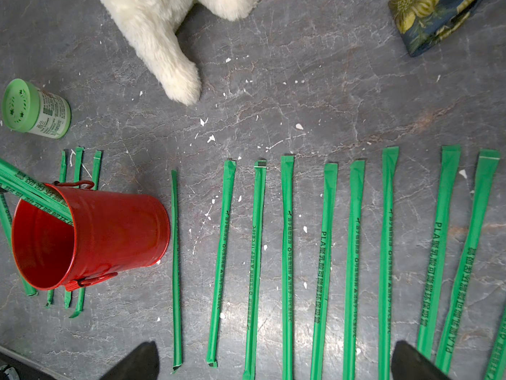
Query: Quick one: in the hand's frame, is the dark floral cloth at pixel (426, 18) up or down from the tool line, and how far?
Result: The up/down offset of the dark floral cloth at pixel (426, 18) from the tool axis, in the gripper's frame, is 13.7 centimeters up.
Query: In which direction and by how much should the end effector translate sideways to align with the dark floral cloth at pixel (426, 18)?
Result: The left/right gap between the gripper fingers and the dark floral cloth at pixel (426, 18) measures 12.8 centimeters right.
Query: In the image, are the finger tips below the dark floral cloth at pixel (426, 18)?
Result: Yes.
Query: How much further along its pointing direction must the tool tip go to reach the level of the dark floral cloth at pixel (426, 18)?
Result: Along the tool axis, the dark floral cloth at pixel (426, 18) sits beyond the tool tip by 19.9 centimeters.
